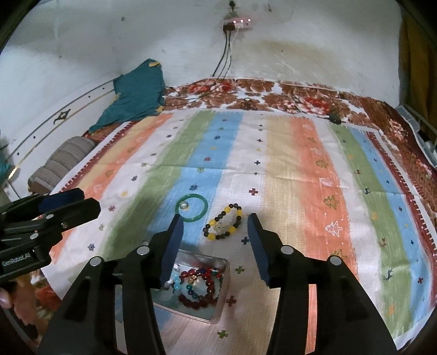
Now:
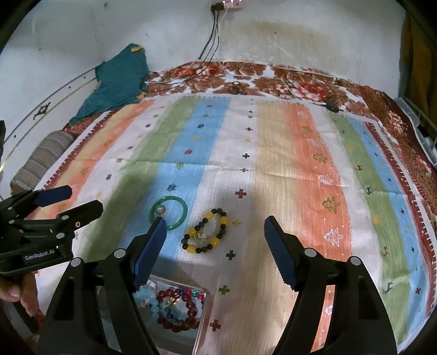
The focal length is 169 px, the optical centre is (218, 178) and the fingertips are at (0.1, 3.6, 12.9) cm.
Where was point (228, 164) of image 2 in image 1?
[242, 169]
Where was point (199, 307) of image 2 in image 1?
[217, 285]
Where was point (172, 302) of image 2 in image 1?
[194, 279]
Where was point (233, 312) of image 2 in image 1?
[248, 288]
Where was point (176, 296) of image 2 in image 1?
[197, 274]
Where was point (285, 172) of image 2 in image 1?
[291, 175]
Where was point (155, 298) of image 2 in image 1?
[178, 277]
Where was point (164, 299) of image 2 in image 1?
[186, 279]
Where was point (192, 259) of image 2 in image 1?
[212, 244]
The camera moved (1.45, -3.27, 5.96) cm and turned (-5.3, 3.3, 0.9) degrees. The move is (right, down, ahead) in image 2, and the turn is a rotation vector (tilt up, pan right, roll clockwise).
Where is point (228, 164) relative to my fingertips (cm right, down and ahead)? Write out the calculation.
Match in image 1: (242, 169)
Lens distortion: small
Without the rotation = (242, 169) rotated by (5.3, -3.3, -0.9) degrees = (232, 153)
Shift in y = 153 - 164 = -11 px
Pixels from centre = 153 - 178 = -25 px
Depth = (focal length * move down - pixels from centre * move ahead) / shift = (169 * (-3.27) - (-25) * 5.96) / (-11) = (-552.63 - (-149)) / (-11) = -403.63 / (-11) = 36.7 cm
Right of the camera = (x - centre x) * depth / focal length = (228 - 218) * 36.7 / 169 = 2.2 cm
Down from the camera = (y - centre y) * depth / focal length = (164 - 178) * 36.7 / 169 = -3.0 cm
Offset = (right, down, depth) - fingertips = (2.2, -3.0, 36.7) - (0.1, 3.6, 12.9) = (2.1, -6.6, 23.8) cm
Would closing now pinch that exact spot? no
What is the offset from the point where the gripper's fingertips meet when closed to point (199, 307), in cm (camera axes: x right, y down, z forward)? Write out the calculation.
Match in image 1: (217, 285)
Lens distortion: too large to triangulate
Estimated depth: about 18.4 cm
Right of the camera: about -2.7 cm
Down from the camera: about 18.2 cm
Offset = (right, down, depth) - fingertips = (-2.7, 18.2, 18.4) - (0.1, 3.6, 12.9) = (-2.8, 14.6, 5.5) cm
Would closing now pinch that exact spot? no
